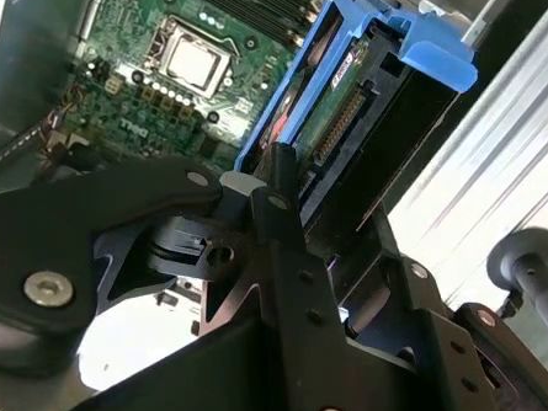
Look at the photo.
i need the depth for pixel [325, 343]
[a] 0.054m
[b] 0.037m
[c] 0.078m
c
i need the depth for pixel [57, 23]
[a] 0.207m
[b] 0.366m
b
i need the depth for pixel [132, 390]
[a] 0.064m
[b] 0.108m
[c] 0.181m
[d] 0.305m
a
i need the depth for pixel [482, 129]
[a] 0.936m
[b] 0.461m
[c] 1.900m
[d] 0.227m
b
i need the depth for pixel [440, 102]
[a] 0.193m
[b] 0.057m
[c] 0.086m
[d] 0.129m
d
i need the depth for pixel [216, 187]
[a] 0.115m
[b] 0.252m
a
